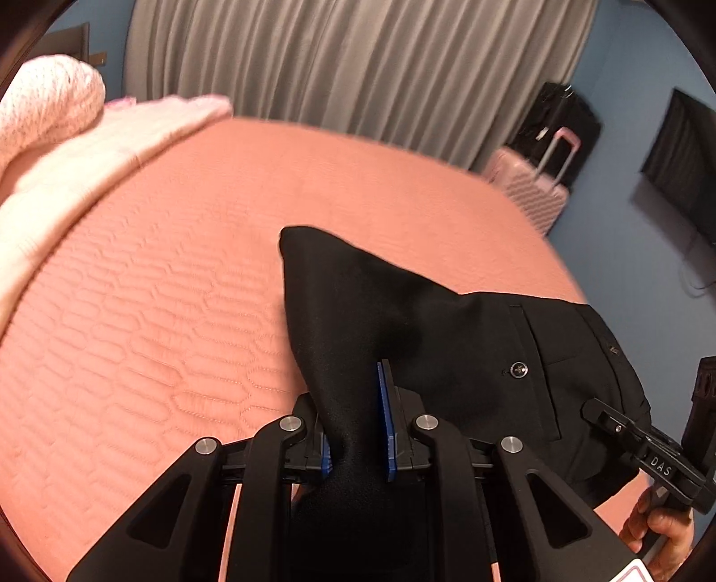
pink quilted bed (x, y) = column 157, row 314
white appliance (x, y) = White appliance not visible.
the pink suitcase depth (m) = 1.070
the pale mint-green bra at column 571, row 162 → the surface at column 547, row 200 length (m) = Not found.
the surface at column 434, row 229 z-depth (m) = 0.514
